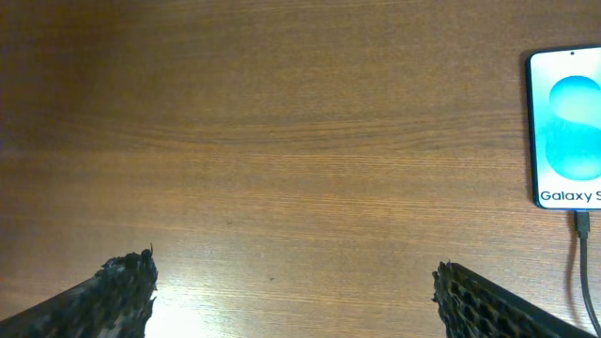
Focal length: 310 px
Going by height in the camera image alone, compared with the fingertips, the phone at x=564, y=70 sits higher.
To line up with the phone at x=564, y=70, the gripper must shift right.
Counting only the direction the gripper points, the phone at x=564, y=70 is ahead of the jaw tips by 9.6 inches.
